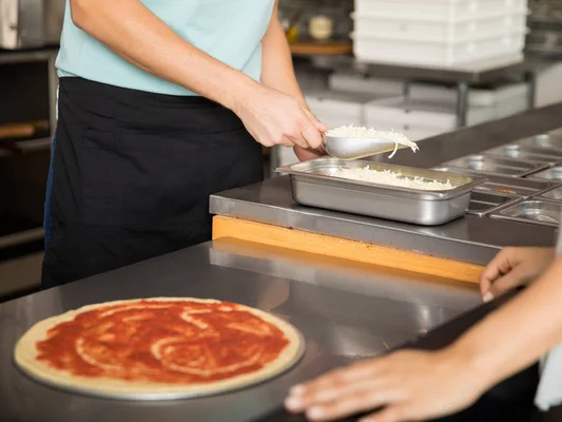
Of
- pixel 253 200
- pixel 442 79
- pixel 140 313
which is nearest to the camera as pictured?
pixel 140 313

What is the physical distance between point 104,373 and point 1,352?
0.60 ft

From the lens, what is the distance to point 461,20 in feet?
13.2

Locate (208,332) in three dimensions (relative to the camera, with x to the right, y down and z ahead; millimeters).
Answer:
(-102, 171, 1430)

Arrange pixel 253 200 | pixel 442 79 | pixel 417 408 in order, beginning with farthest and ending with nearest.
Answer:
pixel 442 79
pixel 253 200
pixel 417 408

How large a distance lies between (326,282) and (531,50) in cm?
322

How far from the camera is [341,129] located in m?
2.05

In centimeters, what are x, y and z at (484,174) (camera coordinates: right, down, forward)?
(47, -8, 233)

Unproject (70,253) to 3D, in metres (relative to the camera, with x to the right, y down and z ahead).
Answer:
(-0.46, 0.09, 2.22)

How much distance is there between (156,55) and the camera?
2018mm

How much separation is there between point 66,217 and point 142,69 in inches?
15.4

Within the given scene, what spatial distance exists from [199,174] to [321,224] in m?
0.51

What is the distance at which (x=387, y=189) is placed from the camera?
1812mm

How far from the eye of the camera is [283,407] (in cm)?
120

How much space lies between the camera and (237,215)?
1.99 meters

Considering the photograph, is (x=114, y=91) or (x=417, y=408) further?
(x=114, y=91)

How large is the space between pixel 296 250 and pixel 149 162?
501mm

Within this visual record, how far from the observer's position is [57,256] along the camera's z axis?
225cm

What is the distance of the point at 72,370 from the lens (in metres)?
1.29

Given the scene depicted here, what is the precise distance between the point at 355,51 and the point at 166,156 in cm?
221

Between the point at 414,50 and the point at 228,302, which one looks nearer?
the point at 228,302

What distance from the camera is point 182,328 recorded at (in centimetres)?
144

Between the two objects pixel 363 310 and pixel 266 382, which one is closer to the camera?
pixel 266 382
